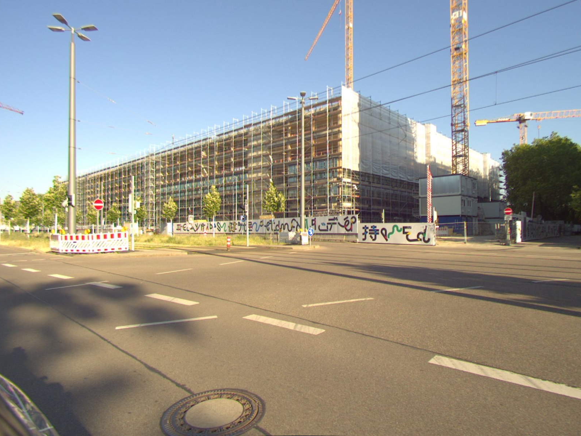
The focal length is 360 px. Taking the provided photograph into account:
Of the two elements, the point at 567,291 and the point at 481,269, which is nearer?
the point at 567,291

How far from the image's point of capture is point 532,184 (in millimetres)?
75265

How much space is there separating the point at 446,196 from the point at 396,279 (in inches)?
1817

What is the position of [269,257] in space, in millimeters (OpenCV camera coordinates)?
(-968, 1791, 17086)

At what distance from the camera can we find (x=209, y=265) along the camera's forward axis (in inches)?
533

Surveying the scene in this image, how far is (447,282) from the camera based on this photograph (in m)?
8.44

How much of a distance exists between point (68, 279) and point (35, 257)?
11.2 meters

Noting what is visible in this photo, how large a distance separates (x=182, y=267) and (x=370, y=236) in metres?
27.7

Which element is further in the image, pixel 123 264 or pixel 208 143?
pixel 208 143

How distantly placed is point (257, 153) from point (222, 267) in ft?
186

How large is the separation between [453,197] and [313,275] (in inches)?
1809

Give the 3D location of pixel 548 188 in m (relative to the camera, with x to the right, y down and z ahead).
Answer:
(54.83, -6.08, 74.95)

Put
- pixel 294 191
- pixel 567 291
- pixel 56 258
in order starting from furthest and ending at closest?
pixel 294 191, pixel 56 258, pixel 567 291

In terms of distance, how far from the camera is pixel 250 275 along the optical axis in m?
10.6

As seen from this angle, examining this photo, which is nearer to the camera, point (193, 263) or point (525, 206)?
point (193, 263)

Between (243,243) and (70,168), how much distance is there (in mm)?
14123

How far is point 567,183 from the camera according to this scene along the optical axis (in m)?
73.0

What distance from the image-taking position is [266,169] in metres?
66.0

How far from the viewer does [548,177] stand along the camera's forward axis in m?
76.2

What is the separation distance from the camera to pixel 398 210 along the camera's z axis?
63.9 metres

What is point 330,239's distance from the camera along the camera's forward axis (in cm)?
4230

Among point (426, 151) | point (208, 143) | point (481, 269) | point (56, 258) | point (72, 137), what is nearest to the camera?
point (481, 269)

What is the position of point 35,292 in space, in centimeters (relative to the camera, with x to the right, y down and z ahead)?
(-568, 161, 831)
